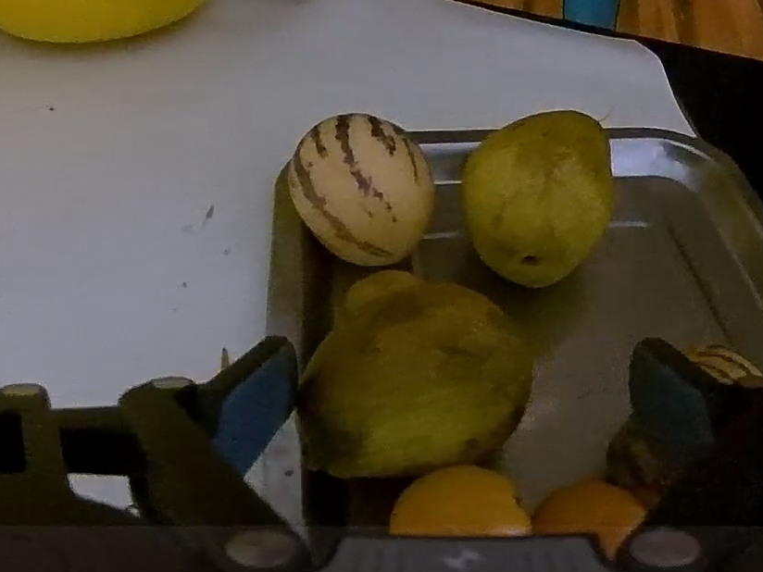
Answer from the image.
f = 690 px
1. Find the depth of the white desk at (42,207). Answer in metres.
0.241m
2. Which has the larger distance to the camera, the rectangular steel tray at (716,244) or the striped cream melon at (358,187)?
the rectangular steel tray
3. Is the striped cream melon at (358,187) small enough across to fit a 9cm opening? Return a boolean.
true
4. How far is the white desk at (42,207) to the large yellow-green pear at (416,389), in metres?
0.188m
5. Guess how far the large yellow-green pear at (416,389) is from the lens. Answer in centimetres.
15.1cm
